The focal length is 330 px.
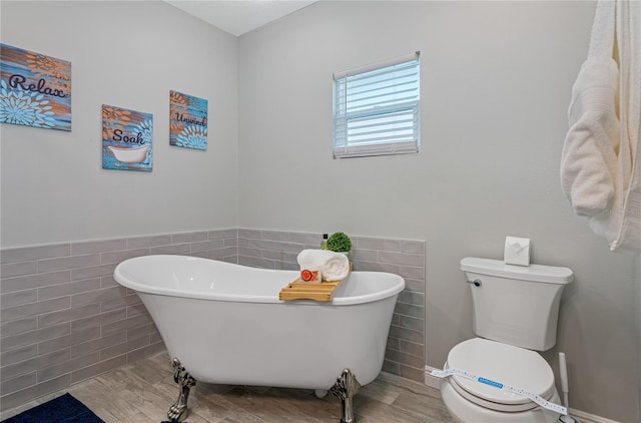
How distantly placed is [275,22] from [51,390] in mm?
3045

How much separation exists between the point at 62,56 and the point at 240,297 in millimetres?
1859

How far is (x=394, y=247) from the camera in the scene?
87.1 inches

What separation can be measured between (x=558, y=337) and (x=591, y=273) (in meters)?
0.37

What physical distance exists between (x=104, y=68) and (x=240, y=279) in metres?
1.68

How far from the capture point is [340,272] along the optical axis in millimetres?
1904

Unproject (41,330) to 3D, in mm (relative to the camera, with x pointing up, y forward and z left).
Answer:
(-701, 1956, 1646)

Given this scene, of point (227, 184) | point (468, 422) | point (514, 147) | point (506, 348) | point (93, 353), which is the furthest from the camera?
point (227, 184)

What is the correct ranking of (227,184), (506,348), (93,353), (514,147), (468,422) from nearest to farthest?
(468,422) → (506,348) → (514,147) → (93,353) → (227,184)

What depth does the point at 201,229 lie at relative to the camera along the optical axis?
9.30 feet

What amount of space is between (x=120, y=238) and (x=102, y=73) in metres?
1.11

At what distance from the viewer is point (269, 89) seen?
112 inches

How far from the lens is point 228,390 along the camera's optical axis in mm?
2033

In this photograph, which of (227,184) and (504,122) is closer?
(504,122)

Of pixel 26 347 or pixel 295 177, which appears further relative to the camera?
pixel 295 177

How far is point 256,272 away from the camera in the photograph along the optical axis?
7.50 ft

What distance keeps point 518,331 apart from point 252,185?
225 cm

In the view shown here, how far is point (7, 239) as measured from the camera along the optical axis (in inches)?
72.4

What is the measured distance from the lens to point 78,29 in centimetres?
209

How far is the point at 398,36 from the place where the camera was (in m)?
2.18

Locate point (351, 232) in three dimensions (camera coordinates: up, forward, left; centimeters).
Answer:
(-15, 241, -22)

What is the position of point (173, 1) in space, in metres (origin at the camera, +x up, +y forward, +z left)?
(1.60, 2.53, 1.12)

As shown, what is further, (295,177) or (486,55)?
(295,177)
